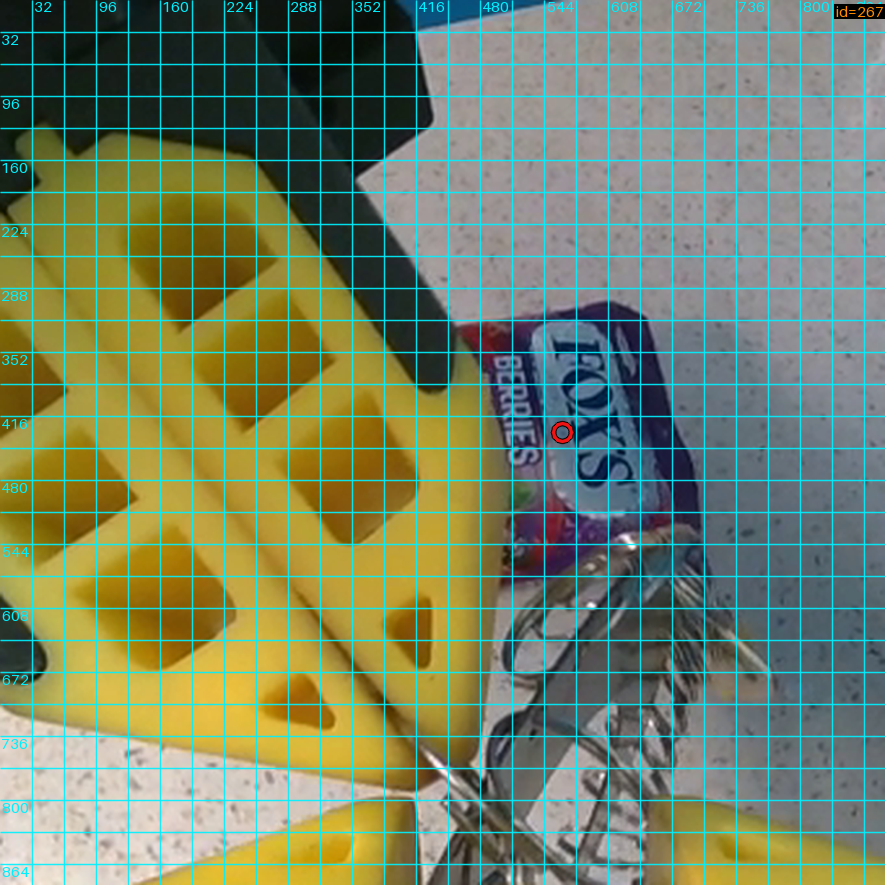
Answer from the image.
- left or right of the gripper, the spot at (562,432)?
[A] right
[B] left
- A
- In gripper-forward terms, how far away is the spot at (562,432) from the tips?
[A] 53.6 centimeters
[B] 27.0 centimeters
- B
